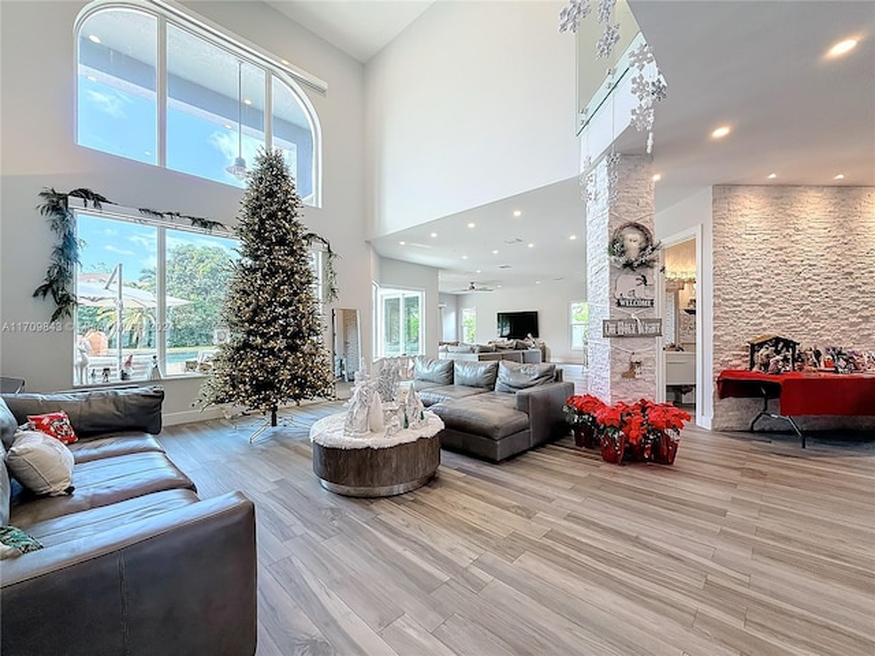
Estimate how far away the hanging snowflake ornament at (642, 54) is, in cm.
263.5
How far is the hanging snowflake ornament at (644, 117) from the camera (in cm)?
297.7
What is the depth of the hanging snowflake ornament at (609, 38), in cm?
259.6
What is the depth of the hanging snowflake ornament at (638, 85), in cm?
280.3
